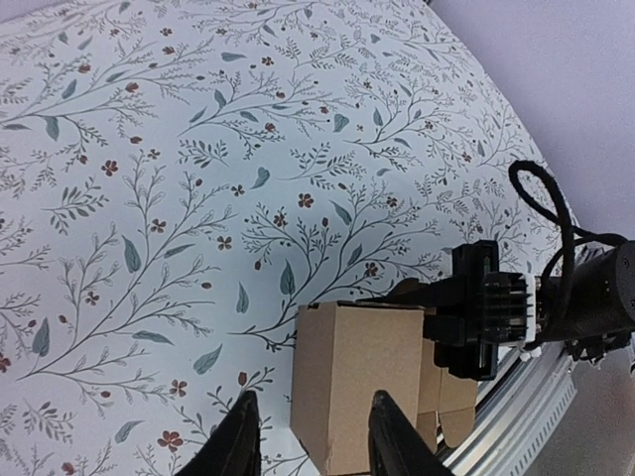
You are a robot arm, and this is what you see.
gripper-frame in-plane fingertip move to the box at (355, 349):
Right: 2.3 cm, down: 5.3 cm.
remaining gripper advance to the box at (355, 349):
8.0 cm.
